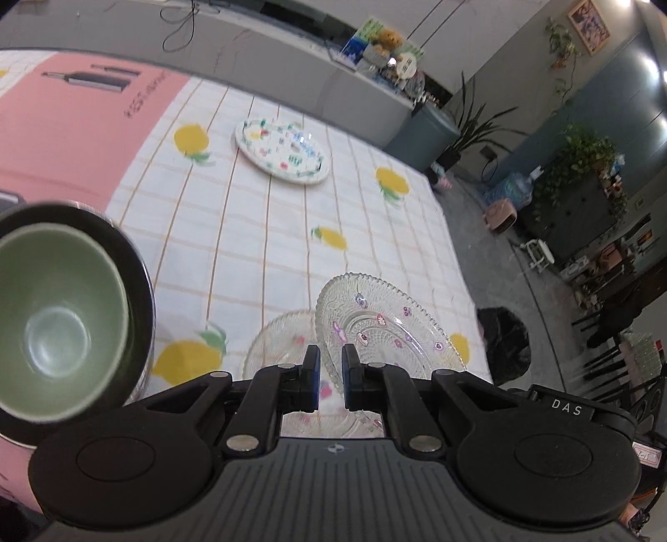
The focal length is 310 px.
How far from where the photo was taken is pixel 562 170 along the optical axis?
1845 millimetres

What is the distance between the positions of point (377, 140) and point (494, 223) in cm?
96.8

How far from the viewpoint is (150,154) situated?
27.7cm

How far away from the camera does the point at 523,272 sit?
6.290 feet

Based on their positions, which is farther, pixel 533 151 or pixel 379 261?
pixel 533 151

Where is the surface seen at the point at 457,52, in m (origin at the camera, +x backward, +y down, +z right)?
(-1.302, -1.271, 0.690)

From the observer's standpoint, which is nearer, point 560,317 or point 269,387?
point 269,387

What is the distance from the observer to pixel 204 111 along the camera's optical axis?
0.36m

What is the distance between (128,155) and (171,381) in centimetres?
24.0

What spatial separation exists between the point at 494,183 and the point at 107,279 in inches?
101.47

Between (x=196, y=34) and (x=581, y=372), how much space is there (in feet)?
10.80

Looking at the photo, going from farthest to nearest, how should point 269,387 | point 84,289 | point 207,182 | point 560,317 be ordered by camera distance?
point 560,317
point 207,182
point 84,289
point 269,387

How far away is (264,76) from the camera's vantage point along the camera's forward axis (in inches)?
46.07

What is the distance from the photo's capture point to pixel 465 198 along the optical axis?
1952mm

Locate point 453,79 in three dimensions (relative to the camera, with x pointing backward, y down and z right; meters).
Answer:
(-1.457, -1.179, 0.702)

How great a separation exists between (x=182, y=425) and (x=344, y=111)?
1.59 meters

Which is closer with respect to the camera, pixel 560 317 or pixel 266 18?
pixel 266 18

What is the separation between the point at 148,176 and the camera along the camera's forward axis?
0.866 feet

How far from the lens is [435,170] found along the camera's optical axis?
5.205 ft

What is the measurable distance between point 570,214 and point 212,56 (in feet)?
9.17

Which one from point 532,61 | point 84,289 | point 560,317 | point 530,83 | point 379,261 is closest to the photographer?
point 84,289

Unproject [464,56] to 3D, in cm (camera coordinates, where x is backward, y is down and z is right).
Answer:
(-131.6, -126.7, 73.6)

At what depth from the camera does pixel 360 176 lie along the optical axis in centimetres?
48.0
